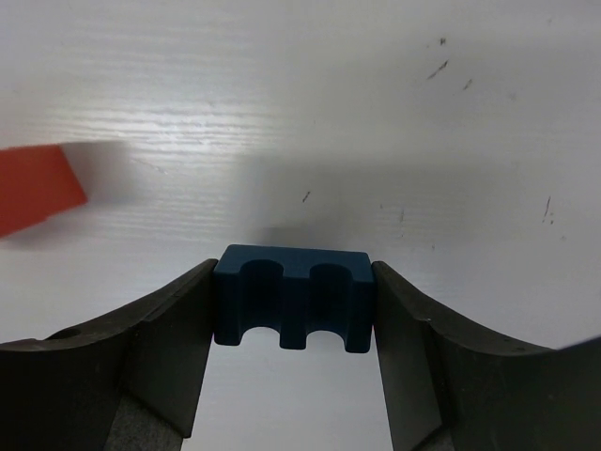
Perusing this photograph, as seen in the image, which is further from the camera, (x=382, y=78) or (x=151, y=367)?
(x=382, y=78)

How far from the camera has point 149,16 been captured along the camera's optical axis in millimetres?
155

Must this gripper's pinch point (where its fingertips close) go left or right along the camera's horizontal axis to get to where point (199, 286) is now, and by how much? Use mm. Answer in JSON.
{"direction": "left", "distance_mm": 29}

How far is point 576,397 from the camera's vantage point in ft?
0.13

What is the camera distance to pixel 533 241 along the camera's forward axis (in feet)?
0.59

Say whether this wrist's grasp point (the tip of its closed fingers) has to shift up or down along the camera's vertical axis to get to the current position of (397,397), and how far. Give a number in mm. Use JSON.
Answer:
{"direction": "down", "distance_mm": 29}

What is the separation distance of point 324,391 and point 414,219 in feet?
0.35

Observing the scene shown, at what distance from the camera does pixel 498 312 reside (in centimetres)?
19.0

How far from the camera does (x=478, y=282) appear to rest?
0.610 feet

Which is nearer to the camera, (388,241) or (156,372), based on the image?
(156,372)

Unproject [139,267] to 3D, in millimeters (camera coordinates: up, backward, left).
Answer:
(-22, -184, 85)

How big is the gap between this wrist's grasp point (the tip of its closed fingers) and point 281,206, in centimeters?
3.9

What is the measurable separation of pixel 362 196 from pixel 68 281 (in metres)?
0.15

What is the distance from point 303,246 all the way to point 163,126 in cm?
8.5

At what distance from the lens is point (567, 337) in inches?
7.64

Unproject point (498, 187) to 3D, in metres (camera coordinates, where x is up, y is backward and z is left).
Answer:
(0.017, -0.173, -0.090)

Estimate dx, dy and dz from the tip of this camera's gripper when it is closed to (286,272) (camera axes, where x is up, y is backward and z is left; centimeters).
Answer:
(0.1, 1.6, 0.2)

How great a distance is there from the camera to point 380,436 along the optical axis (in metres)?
0.21

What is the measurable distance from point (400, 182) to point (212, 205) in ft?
0.29

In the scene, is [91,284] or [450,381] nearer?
[450,381]

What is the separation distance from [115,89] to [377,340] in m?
0.15

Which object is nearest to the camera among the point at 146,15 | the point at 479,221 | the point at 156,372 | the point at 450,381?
the point at 450,381

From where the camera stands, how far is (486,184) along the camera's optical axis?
0.17 m

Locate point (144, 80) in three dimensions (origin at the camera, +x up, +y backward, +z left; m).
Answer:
(0.063, -0.161, 0.073)

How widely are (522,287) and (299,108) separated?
0.14 metres

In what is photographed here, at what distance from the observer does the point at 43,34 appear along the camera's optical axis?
0.16 m

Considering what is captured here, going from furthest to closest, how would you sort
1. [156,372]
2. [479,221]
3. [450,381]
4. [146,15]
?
[479,221] > [146,15] > [156,372] > [450,381]
